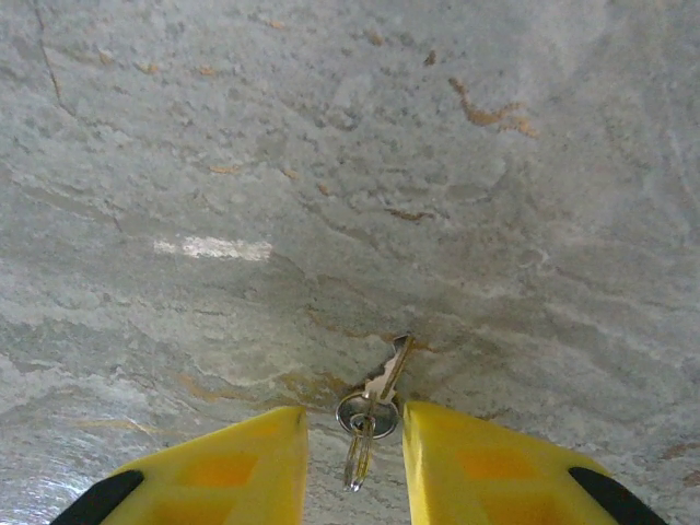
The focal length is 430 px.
<question>Need depth of the small silver key at column 380, row 396 from the camera. In m, please. Digits only.</question>
<answer>0.095</answer>
<question>does the spot at pixel column 649, row 225 sit further than 0.1 m away from the lens</question>
<answer>Nope</answer>
<question>The spot at pixel column 65, row 184 — depth (m)? Digits only.</question>
<answer>0.085</answer>
<question>What distance is the spot at pixel column 226, row 476 from the camera at (m)? Digits only.</question>
<answer>0.072</answer>
<question>How far away from the viewer does the spot at pixel column 381, row 345 sit (m)? Digits only.</question>
<answer>0.090</answer>
<question>Distance of the spot at pixel column 65, row 184 relative to the small silver key at column 380, row 396 (m)? Digits only.</question>
<answer>0.079</answer>
